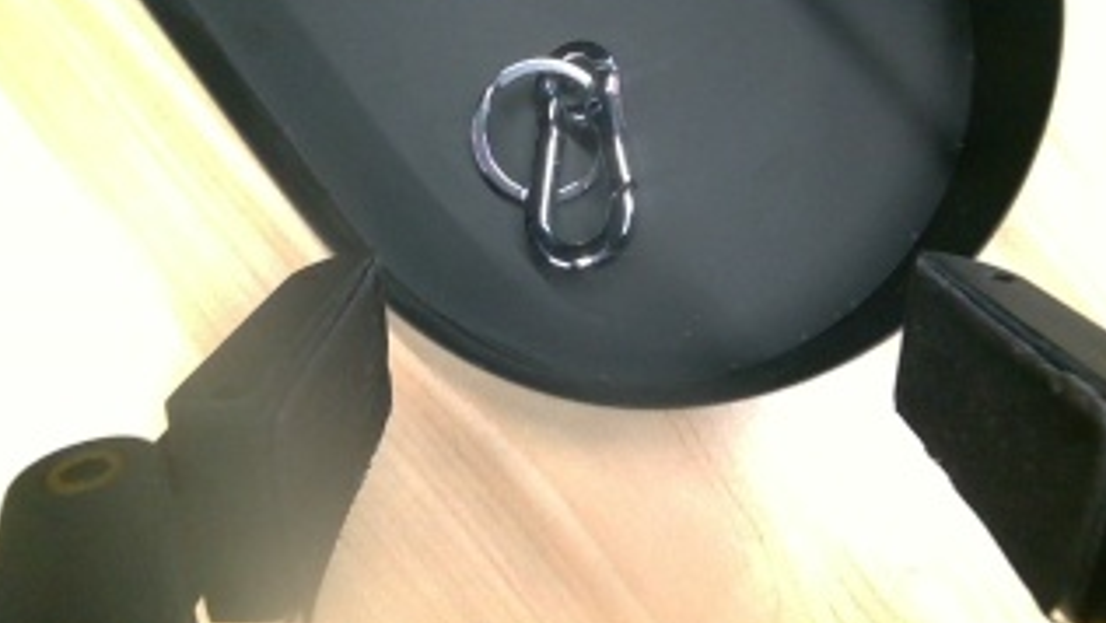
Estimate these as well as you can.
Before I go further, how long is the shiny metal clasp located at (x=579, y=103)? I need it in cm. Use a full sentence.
In real life, the shiny metal clasp located at (x=579, y=103) is about 4.6 cm long.
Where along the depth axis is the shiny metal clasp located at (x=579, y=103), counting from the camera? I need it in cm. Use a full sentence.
Relative to the camera, the shiny metal clasp located at (x=579, y=103) sits at a depth of 16.8 cm.
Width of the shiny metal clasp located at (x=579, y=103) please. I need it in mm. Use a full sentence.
The physical width of the shiny metal clasp located at (x=579, y=103) comes out to 32 mm.
